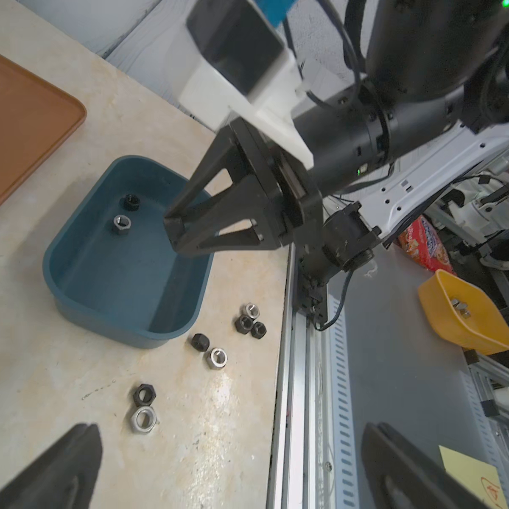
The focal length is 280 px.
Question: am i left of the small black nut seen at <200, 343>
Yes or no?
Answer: No

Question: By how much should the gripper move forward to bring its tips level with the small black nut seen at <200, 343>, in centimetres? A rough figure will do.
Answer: 22

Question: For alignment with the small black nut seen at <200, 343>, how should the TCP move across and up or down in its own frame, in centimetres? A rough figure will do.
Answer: left: 3, then down: 15

